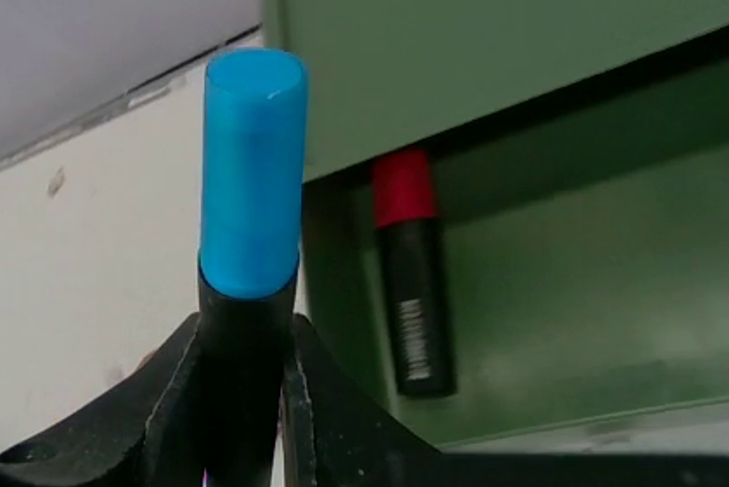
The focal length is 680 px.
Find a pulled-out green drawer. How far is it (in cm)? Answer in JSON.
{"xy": [622, 264], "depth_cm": 25.2}
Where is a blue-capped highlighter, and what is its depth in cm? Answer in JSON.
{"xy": [250, 177], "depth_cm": 9.6}
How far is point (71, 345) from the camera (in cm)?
64.7
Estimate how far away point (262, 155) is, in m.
0.094
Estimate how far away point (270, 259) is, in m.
0.104
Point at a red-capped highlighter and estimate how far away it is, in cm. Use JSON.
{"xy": [412, 264], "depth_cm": 28.7}
